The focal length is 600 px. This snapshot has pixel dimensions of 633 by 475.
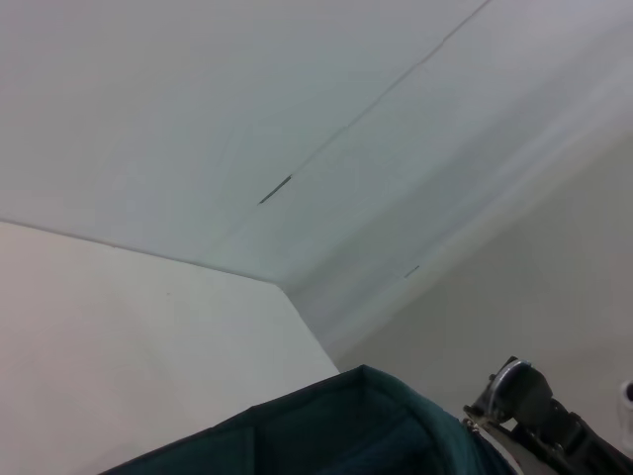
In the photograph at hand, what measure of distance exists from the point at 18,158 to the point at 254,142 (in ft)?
0.645

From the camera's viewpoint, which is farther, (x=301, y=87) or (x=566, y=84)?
(x=566, y=84)

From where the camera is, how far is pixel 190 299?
1.999ft

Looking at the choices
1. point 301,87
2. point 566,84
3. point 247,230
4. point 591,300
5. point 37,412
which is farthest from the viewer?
point 591,300

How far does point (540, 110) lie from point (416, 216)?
0.235 m

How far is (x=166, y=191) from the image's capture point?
520mm

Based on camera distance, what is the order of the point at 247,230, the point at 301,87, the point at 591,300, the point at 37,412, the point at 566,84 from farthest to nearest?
the point at 591,300 > the point at 566,84 > the point at 247,230 > the point at 301,87 > the point at 37,412

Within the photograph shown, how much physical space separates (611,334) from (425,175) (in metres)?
0.795

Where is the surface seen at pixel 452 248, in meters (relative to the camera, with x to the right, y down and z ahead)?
(0.300, 0.018, 1.269)

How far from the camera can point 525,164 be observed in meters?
1.058

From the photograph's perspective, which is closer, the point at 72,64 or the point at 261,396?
the point at 72,64

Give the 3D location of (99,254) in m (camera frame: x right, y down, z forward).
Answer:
(-0.180, 0.012, 0.518)

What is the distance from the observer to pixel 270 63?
455 mm

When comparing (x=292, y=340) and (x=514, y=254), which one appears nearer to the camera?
(x=292, y=340)

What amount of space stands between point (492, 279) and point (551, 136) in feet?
1.636

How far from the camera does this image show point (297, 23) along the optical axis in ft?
1.426

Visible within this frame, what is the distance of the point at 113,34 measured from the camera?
358 mm

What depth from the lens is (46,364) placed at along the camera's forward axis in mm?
369

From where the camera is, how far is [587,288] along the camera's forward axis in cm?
137.6

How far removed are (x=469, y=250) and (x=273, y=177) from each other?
34.81 inches

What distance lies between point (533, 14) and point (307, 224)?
33.6 cm

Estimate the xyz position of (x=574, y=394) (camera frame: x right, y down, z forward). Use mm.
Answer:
(597, 348, 1375)

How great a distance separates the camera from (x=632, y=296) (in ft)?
4.426
